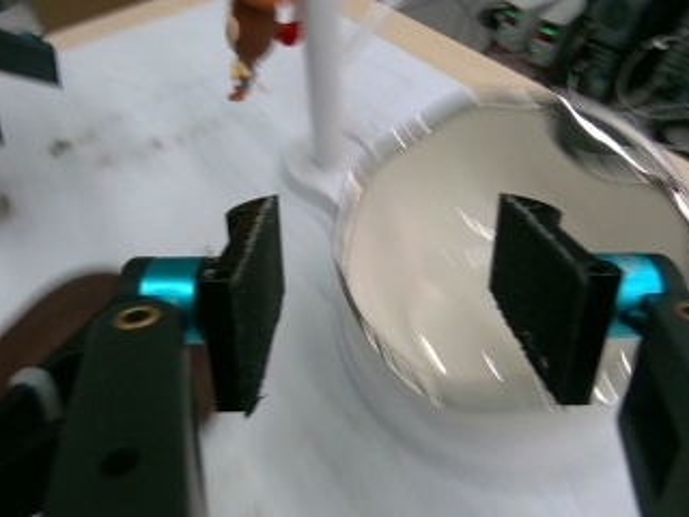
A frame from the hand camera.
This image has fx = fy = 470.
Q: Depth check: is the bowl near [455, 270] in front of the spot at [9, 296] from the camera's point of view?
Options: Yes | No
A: Yes
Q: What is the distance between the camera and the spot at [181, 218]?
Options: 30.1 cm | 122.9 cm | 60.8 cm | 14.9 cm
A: 30.1 cm
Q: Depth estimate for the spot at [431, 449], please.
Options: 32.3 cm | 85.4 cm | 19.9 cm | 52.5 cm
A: 19.9 cm
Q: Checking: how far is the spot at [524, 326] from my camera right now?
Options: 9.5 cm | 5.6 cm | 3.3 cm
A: 9.5 cm
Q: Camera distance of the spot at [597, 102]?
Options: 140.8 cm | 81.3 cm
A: 140.8 cm
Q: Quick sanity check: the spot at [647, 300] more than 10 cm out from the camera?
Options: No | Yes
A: No
